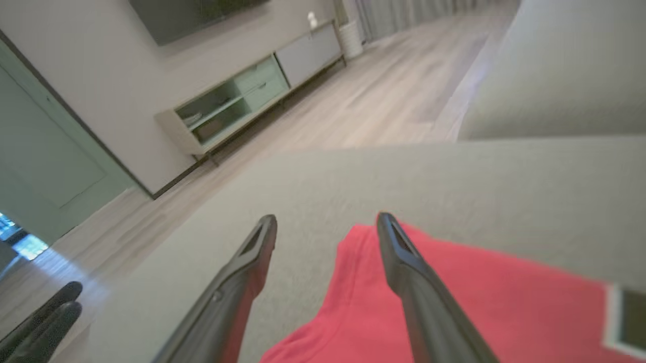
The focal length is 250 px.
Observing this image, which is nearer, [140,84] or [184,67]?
[140,84]

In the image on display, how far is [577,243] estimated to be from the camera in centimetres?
15.7

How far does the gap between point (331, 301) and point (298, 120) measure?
198.0 centimetres

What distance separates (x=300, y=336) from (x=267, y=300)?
8.3 cm

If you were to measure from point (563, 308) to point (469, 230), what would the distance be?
0.098m

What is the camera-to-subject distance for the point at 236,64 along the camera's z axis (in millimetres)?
2221

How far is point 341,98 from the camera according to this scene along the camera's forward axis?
6.457ft

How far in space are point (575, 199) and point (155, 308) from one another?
0.446 meters

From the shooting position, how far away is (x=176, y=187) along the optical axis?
1.999 metres

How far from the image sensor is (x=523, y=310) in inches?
4.42

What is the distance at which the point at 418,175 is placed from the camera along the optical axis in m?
0.284

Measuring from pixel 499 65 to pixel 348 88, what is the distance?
1.699 meters

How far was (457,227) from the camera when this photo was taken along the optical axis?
205 mm

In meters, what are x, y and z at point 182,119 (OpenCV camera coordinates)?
(-1.044, -0.610, 1.819)

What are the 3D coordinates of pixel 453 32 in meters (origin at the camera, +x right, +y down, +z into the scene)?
(1.147, -1.501, 2.144)

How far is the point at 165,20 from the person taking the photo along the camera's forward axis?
67.14 inches

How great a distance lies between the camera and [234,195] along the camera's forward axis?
0.466m

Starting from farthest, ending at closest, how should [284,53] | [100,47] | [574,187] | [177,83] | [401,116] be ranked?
[284,53] → [177,83] → [100,47] → [401,116] → [574,187]

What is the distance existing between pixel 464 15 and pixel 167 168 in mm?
3163

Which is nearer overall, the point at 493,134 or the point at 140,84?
the point at 493,134

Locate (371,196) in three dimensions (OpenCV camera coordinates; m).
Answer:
(0.055, -0.006, 0.284)

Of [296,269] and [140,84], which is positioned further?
[140,84]

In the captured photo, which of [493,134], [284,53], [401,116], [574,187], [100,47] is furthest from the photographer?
[284,53]
